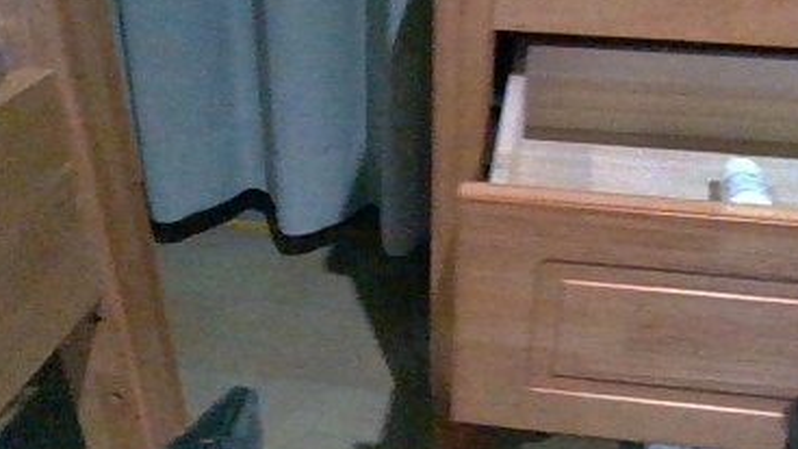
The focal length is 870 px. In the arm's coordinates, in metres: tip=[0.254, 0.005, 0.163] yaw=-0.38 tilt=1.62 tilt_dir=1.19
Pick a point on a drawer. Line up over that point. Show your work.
Drawer: pixel (790, 339)
Spot straight below the gripper: below the image
Offset right in the image ~ 0.157 m
Offset up in the image ~ 0.254 m
Image right, in the arm's axes = (cos(yaw), sin(yaw)) = (cos(-0.38), sin(-0.38)) = (0.929, -0.371)
Image up, in the arm's axes = (-sin(yaw), cos(yaw)) = (0.371, 0.929)
Move = offset right * image right + offset up * image up = 0.157 * (0.929, -0.371) + 0.254 * (0.371, 0.929) = (0.240, 0.178) m
New position = tip + move = (0.254, 0.005) + (0.240, 0.178) = (0.494, 0.183) m
Distance to move = sqrt(0.240**2 + 0.178**2) = 0.299 m
Lined up before the move (within 0.02 m)? 0.299 >= 0.02, so no
